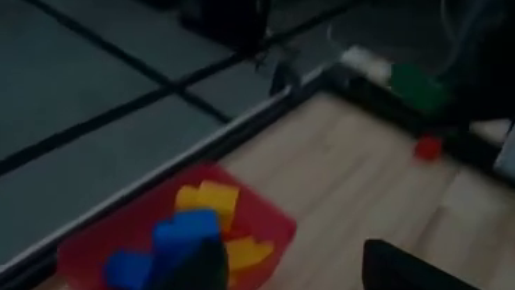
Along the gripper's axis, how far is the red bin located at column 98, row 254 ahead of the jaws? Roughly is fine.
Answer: Roughly 255 mm
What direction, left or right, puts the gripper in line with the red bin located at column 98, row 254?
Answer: Left
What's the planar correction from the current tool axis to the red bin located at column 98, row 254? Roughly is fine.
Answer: Left: 154 mm / down: 137 mm
